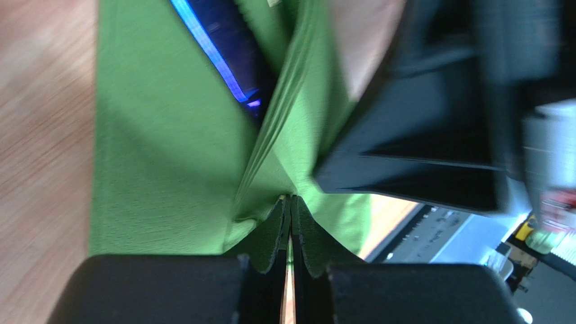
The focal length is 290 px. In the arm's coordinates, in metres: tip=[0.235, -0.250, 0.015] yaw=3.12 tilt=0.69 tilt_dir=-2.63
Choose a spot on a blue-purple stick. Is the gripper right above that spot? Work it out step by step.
Blue-purple stick: pixel (216, 57)
Where the gripper would land: (283, 195)
Offset right in the image: about -0.029 m
Offset up in the image: about 0.072 m
Image right, in the arm's axes = (cos(yaw), sin(yaw)) = (cos(3.12), sin(3.12)) = (-1.000, 0.022)
Image up, in the arm's axes = (-sin(yaw), cos(yaw)) = (-0.022, -1.000)
Move = offset right * image right + offset up * image up = -0.029 * (-1.000, 0.022) + 0.072 * (-0.022, -1.000) = (0.027, -0.073) m
New position = tip + move = (0.235, -0.250) + (0.027, -0.073) = (0.262, -0.323) m
Length of the move = sqrt(0.027^2 + (-0.073)^2) = 0.078 m
Lined up (within 0.02 m)? 0.078 >= 0.02, so no
